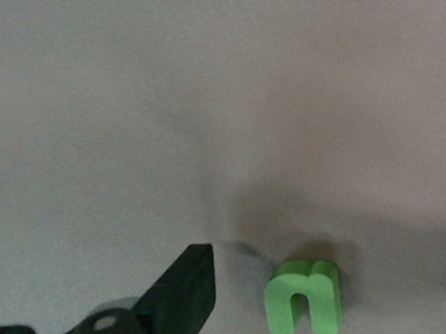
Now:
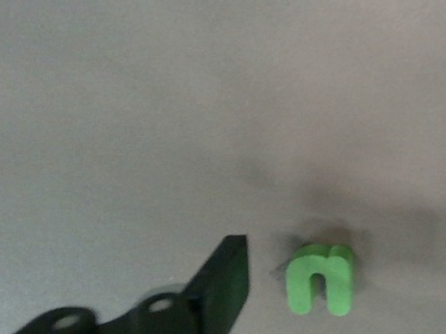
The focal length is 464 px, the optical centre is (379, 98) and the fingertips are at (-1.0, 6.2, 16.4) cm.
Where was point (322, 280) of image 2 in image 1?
[304, 301]
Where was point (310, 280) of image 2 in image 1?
[291, 302]
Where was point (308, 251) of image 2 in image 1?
[288, 268]
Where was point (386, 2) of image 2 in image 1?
out of view
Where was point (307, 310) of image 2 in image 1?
out of view
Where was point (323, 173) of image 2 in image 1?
[307, 182]
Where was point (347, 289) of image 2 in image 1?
[333, 310]
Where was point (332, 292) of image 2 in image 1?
[316, 314]
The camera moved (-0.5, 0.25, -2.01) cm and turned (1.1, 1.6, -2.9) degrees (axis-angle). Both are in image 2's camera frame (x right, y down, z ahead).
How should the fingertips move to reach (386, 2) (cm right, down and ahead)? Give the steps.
Same point in image 1: out of view, so can't triangulate
Depth ≈ 15.1 cm
Right of the camera = (x − centre x) × depth / focal length = (386 − 379) × 15.1 / 464 = 0.2 cm
Down from the camera = (y − centre y) × depth / focal length = (2 − 98) × 15.1 / 464 = -3.1 cm
From the fingertips = (right, down, depth) − fingertips = (0.2, -3.1, 15.1) − (-1.0, 6.2, 16.4) = (1.2, -9.3, -1.3) cm
Would the fingertips close on that exact spot? no
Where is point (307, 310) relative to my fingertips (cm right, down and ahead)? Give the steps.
Same point in image 1: out of view, so can't triangulate
Depth ≈ 16.5 cm
Right of the camera = (x − centre x) × depth / focal length = (307 − 379) × 16.5 / 464 = -2.6 cm
Down from the camera = (y − centre y) × depth / focal length = (310 − 98) × 16.5 / 464 = 7.5 cm
From the fingertips = (right, down, depth) − fingertips = (-2.6, 7.5, 16.5) − (-1.0, 6.2, 16.4) = (-1.6, 1.3, 0.1) cm
Would the fingertips close on that exact spot? maybe
